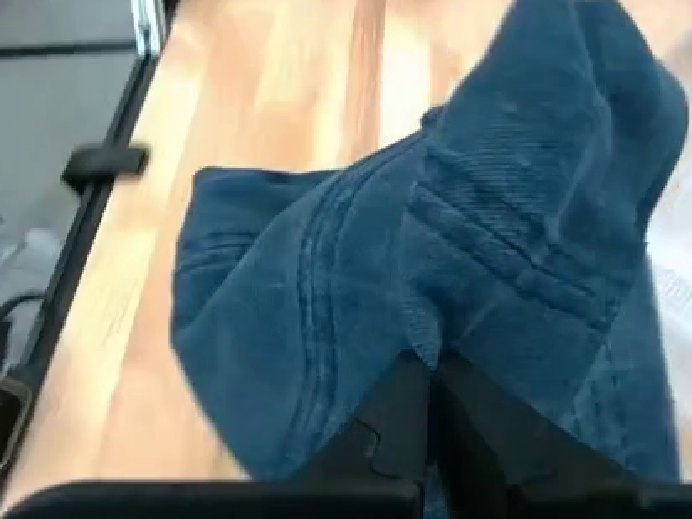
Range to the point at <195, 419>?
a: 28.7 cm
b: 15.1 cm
a
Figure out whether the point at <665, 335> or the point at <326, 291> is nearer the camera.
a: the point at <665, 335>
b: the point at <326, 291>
b
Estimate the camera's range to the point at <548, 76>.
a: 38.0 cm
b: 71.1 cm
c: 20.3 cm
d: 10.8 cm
d
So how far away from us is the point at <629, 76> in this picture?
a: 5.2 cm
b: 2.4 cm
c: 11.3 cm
c
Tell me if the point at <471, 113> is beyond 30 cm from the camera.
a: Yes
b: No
b
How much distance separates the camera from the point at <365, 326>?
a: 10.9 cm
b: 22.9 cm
a
